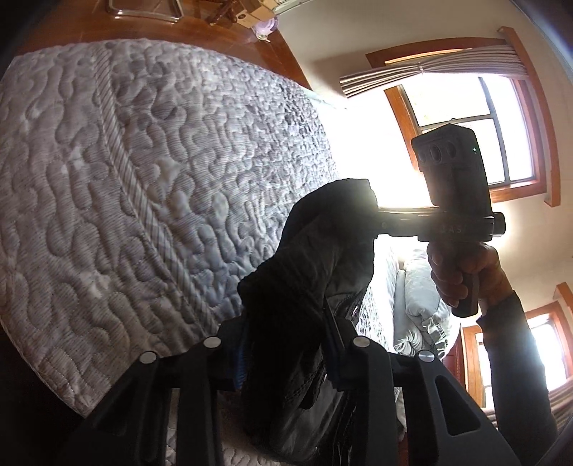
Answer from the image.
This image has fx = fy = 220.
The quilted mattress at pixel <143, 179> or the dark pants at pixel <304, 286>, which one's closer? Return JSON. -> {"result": "dark pants"}
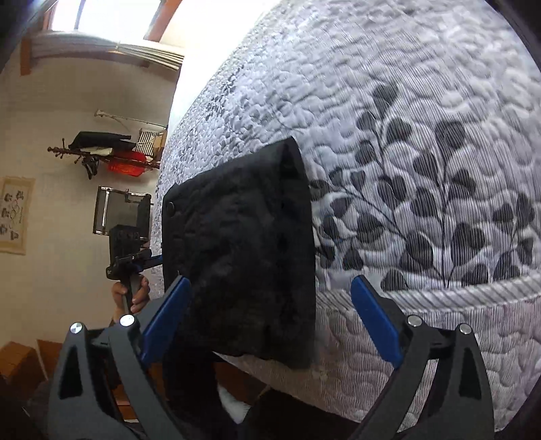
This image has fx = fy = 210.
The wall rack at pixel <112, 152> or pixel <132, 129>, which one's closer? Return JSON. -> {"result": "wall rack at pixel <112, 152>"}
